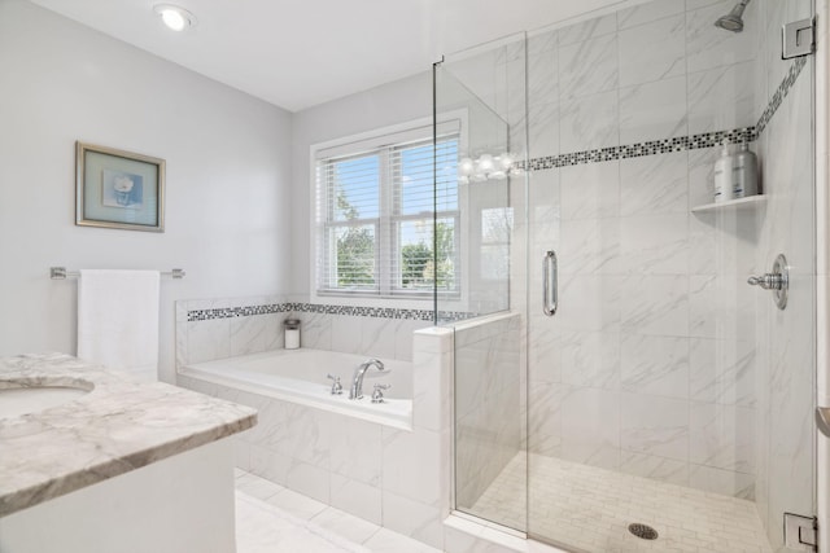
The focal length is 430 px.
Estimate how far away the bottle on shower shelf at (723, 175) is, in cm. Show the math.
Edge pixels: (724, 142), (725, 201)
Physical size: about 24.6 cm
Apparent size = sqrt((725 - 724)^2 + (201 - 142)^2) = 59 px
Distance from the camera = focal length * physical size / apparent size = 430 * 24.6 / 59 = 179.3 cm
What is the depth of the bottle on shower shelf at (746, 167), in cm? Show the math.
Edge pixels: (746, 143), (747, 197)
Physical size: about 21.7 cm
Apparent size = sqrt((747 - 746)^2 + (197 - 143)^2) = 54 px
Distance from the camera = focal length * physical size / apparent size = 430 * 21.7 / 54 = 172.8 cm
